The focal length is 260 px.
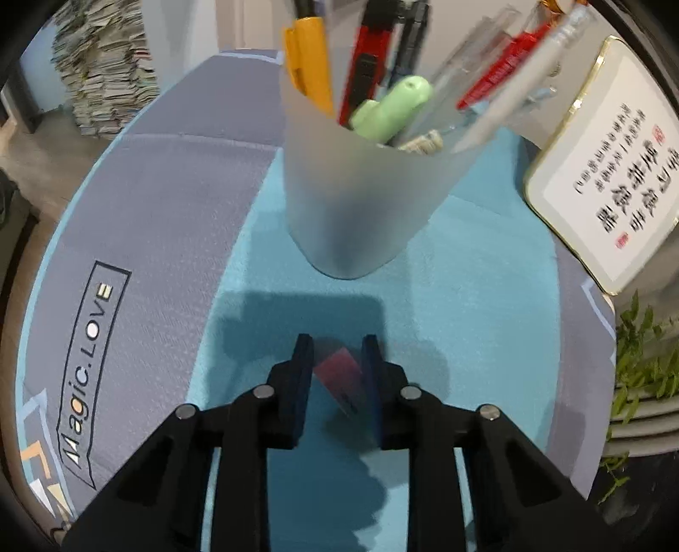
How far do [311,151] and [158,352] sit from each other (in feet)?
0.412

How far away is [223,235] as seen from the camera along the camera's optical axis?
0.459ft

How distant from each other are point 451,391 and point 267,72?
1.071 feet

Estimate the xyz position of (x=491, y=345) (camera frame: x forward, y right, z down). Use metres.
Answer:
(0.144, 0.097, 0.044)

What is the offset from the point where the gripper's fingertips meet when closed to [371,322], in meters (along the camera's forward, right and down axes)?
(0.007, 0.017, -0.011)

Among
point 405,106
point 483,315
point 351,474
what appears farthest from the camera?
point 483,315

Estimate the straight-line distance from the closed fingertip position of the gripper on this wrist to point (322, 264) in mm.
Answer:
42

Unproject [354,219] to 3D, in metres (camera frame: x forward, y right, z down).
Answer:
(0.093, 0.005, -0.021)

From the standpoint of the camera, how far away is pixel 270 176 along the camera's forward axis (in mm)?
158

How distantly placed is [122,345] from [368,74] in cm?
18.5

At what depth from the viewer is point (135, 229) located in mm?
130

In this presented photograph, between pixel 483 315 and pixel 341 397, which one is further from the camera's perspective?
pixel 483 315

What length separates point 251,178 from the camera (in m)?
0.156

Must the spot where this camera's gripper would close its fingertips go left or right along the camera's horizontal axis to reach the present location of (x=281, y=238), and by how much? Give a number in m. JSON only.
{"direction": "left", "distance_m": 0.033}

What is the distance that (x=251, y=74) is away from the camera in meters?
0.202

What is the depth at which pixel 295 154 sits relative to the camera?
0.082 m

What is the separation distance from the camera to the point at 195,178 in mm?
149

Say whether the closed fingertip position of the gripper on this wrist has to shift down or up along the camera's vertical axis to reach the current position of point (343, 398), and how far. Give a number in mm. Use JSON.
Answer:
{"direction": "down", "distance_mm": 26}

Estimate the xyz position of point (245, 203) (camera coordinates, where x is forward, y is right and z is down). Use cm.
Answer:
(14.9, -5.9, -4.5)

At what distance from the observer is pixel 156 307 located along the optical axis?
0.119 metres

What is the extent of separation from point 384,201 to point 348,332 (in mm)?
75

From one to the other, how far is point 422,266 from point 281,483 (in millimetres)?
148

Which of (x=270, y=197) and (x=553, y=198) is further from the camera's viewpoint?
(x=553, y=198)

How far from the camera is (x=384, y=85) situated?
0.086m

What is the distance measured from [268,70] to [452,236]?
0.253m

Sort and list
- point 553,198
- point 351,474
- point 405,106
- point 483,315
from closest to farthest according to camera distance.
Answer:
point 405,106, point 351,474, point 483,315, point 553,198

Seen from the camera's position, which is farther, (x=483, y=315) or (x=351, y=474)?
(x=483, y=315)
